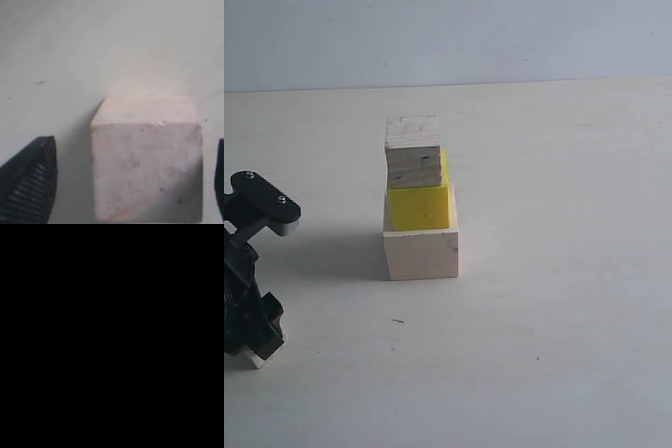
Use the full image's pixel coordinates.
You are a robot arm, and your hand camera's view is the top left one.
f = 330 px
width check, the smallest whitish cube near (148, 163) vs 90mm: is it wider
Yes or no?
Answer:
No.
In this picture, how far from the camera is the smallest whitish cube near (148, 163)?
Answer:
Close to 11.8cm.
